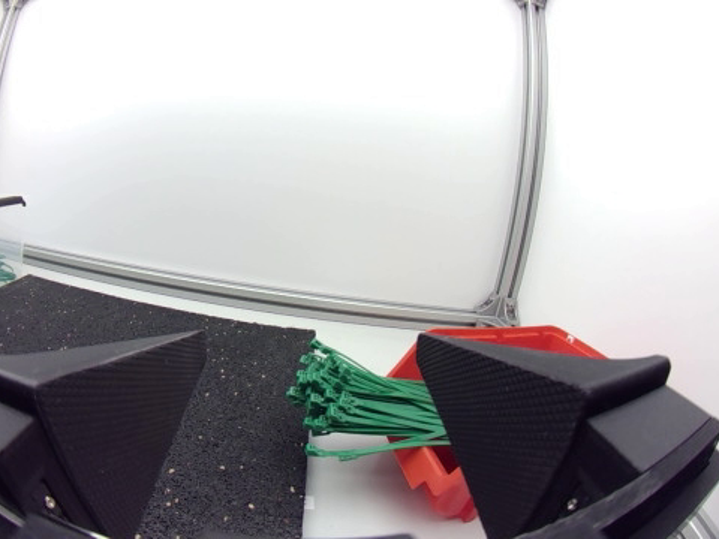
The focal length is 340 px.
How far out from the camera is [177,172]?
0.561 m

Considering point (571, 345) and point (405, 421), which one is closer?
point (405, 421)

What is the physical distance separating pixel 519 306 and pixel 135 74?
35.55 inches

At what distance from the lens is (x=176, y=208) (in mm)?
578

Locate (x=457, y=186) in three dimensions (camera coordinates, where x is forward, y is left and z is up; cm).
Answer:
(62.2, -19.1, 15.6)

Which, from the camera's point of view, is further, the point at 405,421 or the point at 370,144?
the point at 370,144

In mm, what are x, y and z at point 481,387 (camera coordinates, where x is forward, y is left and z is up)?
(72, -28, -27)

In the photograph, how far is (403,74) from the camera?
0.557m

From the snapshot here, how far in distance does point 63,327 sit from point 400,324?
1.864 feet

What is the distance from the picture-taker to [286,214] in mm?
606

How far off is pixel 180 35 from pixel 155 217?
38.1 cm

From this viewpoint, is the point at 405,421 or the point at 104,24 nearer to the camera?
the point at 405,421

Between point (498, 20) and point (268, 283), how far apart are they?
738mm

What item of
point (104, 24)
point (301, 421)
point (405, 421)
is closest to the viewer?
point (405, 421)

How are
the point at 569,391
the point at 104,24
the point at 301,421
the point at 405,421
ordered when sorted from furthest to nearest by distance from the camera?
the point at 104,24 → the point at 301,421 → the point at 405,421 → the point at 569,391

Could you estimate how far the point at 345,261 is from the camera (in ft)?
2.098

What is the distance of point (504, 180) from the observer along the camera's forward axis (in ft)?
2.056

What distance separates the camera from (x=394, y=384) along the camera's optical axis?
287 mm

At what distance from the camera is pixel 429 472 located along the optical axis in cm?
21.1

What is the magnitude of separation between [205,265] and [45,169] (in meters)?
0.486

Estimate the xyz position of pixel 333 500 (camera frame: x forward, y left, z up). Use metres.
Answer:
(0.237, 0.015, -0.194)

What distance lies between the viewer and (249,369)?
1.276ft

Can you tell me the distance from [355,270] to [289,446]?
40.5 cm
